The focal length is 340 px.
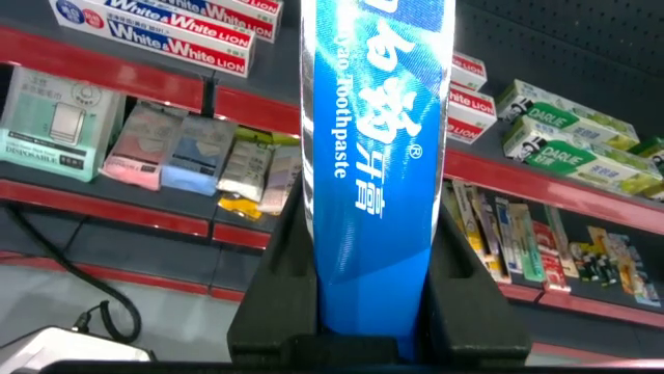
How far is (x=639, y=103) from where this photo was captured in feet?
2.295

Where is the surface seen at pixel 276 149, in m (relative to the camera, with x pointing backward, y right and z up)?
(-0.849, -0.123, 0.095)

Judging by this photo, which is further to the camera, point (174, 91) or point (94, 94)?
point (94, 94)

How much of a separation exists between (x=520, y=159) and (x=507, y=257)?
52.2cm

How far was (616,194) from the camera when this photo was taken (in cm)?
52.5

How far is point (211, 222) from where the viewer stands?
2.514 feet

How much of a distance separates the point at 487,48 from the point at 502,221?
52.5 centimetres

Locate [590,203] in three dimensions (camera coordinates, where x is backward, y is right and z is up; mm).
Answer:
(-529, 408, -23)

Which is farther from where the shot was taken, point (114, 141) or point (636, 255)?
point (636, 255)

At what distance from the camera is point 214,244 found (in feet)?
3.624

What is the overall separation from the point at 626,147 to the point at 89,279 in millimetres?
1332

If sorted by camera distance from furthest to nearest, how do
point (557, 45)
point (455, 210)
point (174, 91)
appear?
point (455, 210) → point (557, 45) → point (174, 91)

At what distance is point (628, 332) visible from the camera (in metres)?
1.369

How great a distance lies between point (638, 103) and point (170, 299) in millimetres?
1308

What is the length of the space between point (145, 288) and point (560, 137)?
1156 millimetres

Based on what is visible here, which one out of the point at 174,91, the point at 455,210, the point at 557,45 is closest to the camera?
the point at 174,91

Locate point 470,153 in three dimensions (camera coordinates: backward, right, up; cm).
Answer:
(-47.3, 19.7, 4.8)

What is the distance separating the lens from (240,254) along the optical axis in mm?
1120

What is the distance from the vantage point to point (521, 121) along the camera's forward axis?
0.473 m

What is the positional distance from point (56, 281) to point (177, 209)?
61.9 centimetres

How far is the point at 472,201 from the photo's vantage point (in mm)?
951

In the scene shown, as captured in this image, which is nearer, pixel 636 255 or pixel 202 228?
pixel 202 228

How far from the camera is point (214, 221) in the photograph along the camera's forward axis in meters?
0.766
